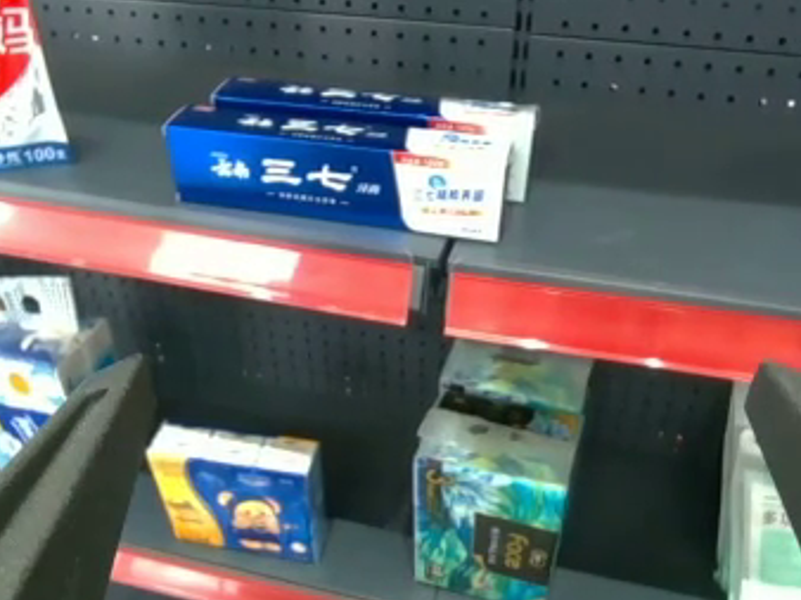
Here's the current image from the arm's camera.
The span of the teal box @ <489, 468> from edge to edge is 129 millimetres.
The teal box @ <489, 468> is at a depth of 649 millimetres.
